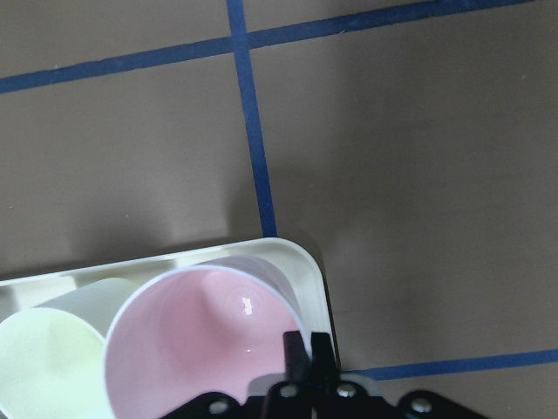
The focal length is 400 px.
> Need depth of pixel <376, 307> from the camera.
A: 0.157 m
B: 0.283 m
B
> How far into the scene is pixel <475, 138>, counting from the camera?
A: 0.261 m
B: 0.106 m
C: 0.166 m
A
> Please report the distance between the lens and pixel <103, 51>.
A: 0.266 m
B: 0.572 m
C: 1.230 m
D: 0.124 m
A
> How far is it from pixel <436, 14> over to pixel <334, 121>?
A: 0.090 m
B: 0.140 m
C: 0.218 m
D: 0.340 m
A
> I want to know how far pixel <436, 14> is from the camera.
A: 0.479 m
B: 0.915 m
C: 0.131 m
D: 0.251 m
D
> How far off is pixel <334, 121> from whoever took this picture?
A: 0.144 m
B: 0.265 m
C: 0.079 m
D: 0.043 m
B
> How far does pixel <310, 71> lie from the point of view of this shot?
A: 0.519 m
B: 2.070 m
C: 0.260 m
D: 1.037 m
C
